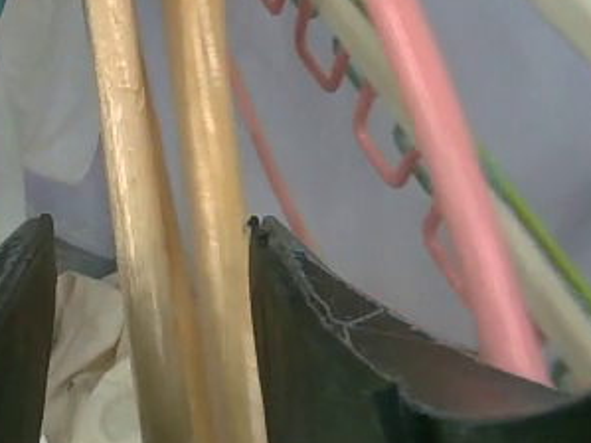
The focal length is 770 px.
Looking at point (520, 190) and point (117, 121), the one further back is point (520, 190).
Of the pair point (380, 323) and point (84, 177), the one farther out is point (84, 177).
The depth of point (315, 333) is 0.097m.
